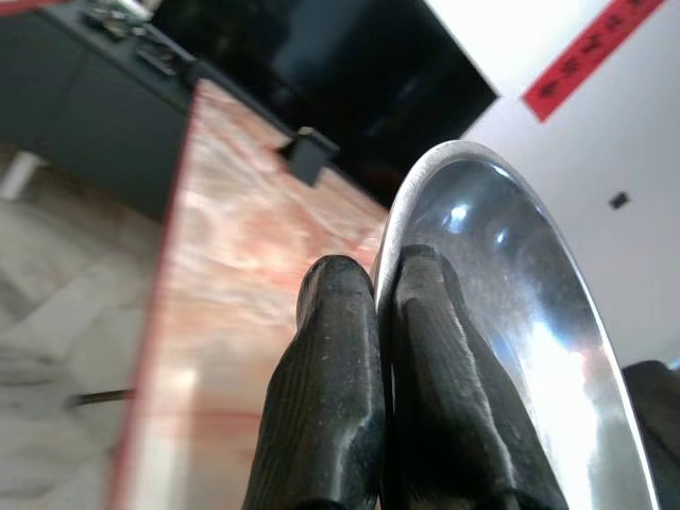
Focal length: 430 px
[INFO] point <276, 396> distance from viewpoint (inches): 2.4
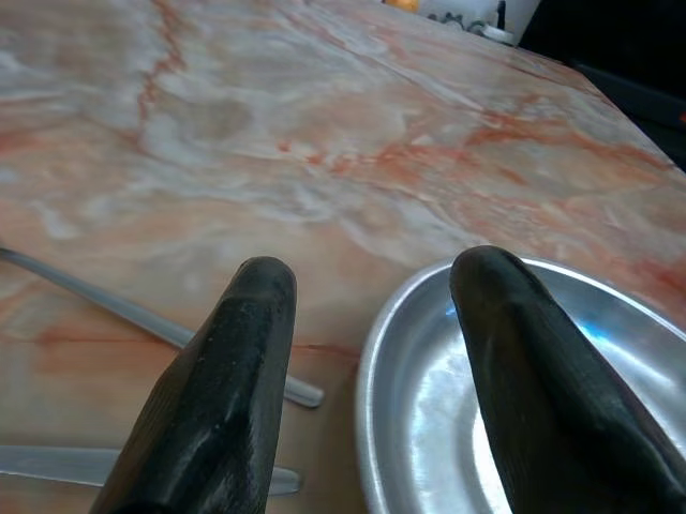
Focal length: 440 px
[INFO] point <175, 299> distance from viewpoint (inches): 7.0
